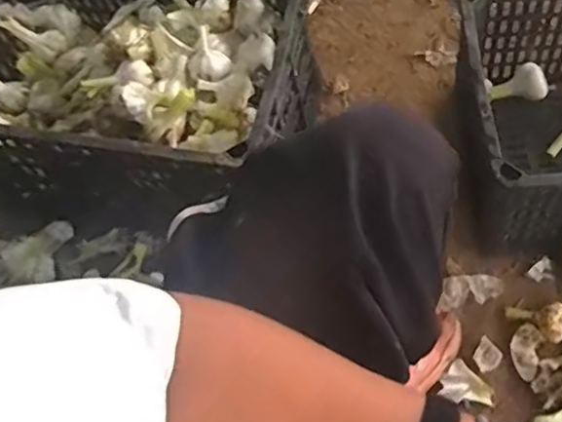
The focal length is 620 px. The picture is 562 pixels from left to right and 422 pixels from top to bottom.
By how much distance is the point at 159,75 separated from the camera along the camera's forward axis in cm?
81.8

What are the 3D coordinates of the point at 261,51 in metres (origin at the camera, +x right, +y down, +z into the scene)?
(-0.024, -0.214, 0.824)

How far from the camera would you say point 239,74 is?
2.667 ft

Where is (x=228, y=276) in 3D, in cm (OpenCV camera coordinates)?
(-3.3, 4.3, 45.7)

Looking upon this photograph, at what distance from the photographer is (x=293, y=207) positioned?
1.427 ft

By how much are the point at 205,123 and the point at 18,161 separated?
0.234m

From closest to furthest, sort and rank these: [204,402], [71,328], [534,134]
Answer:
1. [71,328]
2. [204,402]
3. [534,134]

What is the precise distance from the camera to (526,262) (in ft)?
2.660

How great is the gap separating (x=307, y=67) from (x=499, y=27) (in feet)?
0.955

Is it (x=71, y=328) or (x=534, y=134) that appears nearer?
(x=71, y=328)

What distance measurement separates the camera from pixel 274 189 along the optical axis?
1.488ft

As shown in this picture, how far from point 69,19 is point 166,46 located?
0.199m

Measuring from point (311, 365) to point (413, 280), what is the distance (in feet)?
0.293

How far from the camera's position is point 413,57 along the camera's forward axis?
39.47 inches

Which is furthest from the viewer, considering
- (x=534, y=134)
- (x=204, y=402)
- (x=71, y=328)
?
(x=534, y=134)

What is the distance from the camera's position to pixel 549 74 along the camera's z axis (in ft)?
2.942

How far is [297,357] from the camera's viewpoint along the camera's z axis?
0.389m

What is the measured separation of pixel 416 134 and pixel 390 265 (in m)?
0.090

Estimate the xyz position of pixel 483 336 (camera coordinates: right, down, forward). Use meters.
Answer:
(0.263, 0.163, 0.790)

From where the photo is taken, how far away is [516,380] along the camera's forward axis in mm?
769

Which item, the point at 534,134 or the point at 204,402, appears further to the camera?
the point at 534,134

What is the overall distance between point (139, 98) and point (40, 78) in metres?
0.232
